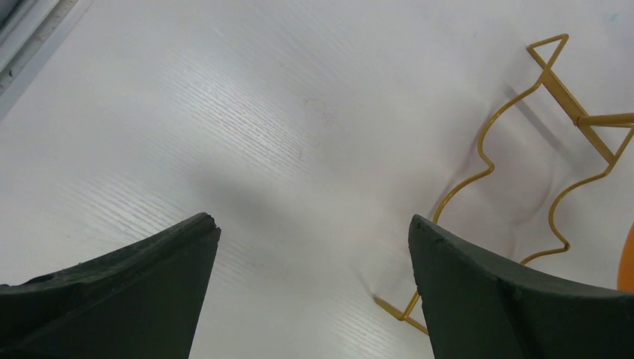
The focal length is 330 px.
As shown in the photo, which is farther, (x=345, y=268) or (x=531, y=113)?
(x=531, y=113)

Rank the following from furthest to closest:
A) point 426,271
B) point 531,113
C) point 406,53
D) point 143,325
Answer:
point 531,113 → point 406,53 → point 426,271 → point 143,325

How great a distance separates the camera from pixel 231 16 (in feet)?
0.894

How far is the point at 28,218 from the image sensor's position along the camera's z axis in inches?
9.47

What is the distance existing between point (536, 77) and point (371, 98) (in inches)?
8.76

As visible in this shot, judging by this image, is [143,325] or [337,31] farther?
[337,31]

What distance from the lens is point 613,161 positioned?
1.448ft

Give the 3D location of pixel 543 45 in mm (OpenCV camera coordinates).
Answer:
(266, -164, 384)

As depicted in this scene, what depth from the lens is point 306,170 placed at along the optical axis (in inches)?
12.01

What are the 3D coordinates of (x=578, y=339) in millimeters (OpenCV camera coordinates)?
(43, 26, 53)

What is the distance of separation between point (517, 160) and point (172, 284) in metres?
0.404

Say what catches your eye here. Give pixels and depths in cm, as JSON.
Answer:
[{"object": "white table", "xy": [224, 112], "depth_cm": 27.8}]

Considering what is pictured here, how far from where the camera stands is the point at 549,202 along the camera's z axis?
410 mm

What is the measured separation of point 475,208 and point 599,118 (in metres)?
0.159

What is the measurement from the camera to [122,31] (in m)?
0.248

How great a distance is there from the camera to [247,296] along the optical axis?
0.980 ft

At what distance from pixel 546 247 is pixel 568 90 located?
202 millimetres

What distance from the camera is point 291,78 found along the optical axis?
11.54 inches
